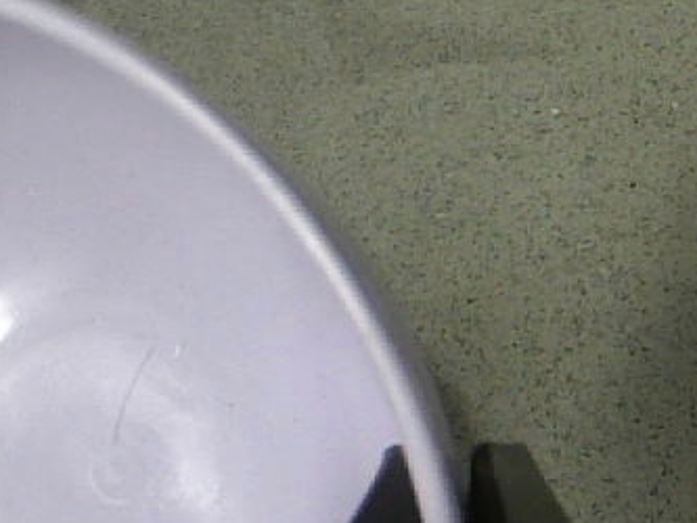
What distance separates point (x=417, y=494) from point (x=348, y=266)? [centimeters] 2.6 cm.
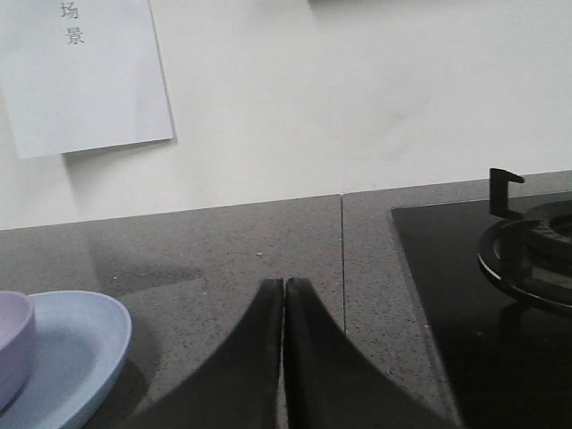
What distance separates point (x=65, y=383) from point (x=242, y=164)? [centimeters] 39.6 cm.
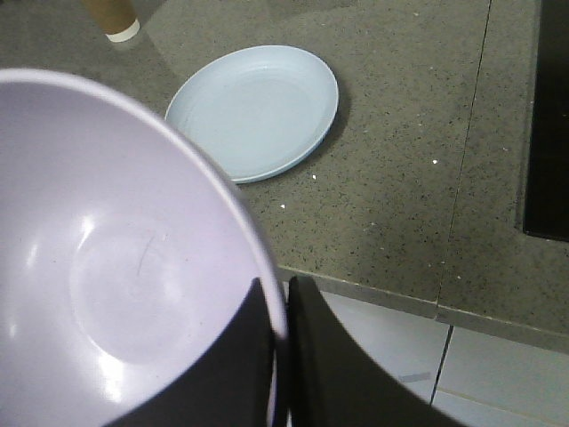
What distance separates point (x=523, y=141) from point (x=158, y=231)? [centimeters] 42.0 cm.
